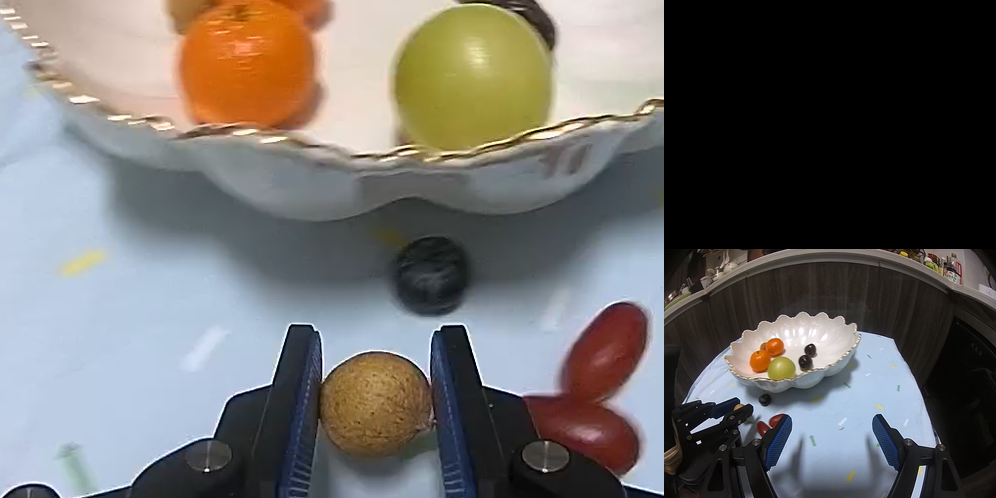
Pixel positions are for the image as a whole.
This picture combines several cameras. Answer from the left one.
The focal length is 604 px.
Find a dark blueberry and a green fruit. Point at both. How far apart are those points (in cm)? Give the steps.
Dark blueberry: pixel (432, 276), depth ≈ 15.5 cm
Green fruit: pixel (471, 80), depth ≈ 15.6 cm
Difference across the image ≈ 5.2 cm
Depth difference = 15.6 − 15.5 = 0.1 cm
Distance = √(difference across the image² + depth difference²) = √(5.2² + 0.1²) = 5.2 cm
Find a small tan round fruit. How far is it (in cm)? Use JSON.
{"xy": [375, 400], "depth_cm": 10.9}
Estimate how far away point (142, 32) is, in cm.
22.9
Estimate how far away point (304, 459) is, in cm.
8.6
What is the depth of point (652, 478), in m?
0.12
